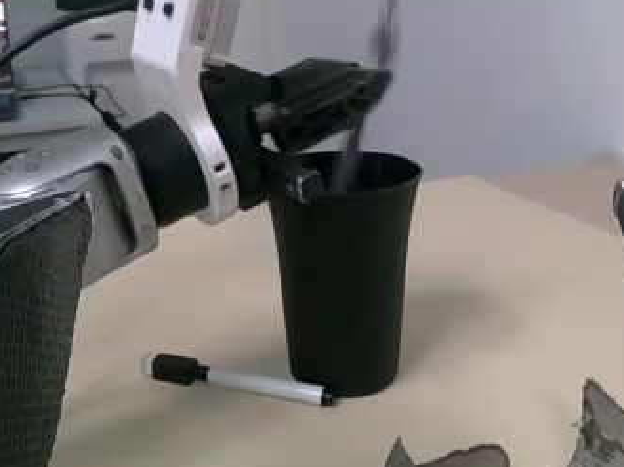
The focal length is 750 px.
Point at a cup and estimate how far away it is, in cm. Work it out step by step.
Position in the image: (344, 319)
Edge pixels: (279, 265), (402, 280)
Size in pixels = sqrt((402 - 279)^2 + (280 - 265)^2) = 124 px
Actual size ≈ 6.2 cm
Distance = focal length * actual size / size in pixels = 750 * 6.2 / 124 = 37.5 cm
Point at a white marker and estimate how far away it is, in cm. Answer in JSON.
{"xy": [165, 366], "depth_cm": 40.3}
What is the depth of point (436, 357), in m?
0.412
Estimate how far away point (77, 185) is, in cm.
28.5
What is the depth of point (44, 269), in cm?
8.4
